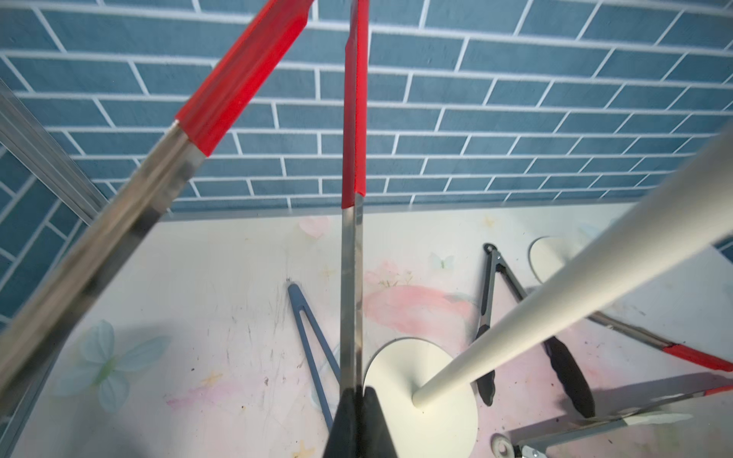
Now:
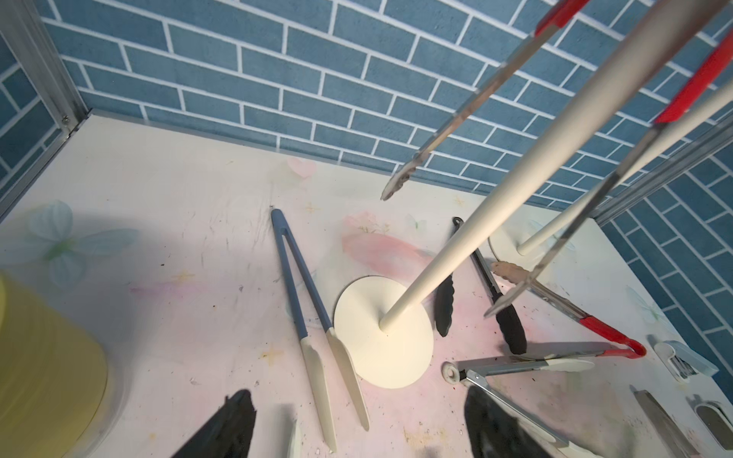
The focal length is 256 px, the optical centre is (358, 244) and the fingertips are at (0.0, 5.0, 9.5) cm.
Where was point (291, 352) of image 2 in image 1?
[321, 448]
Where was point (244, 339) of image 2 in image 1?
[275, 441]
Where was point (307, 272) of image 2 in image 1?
[329, 350]
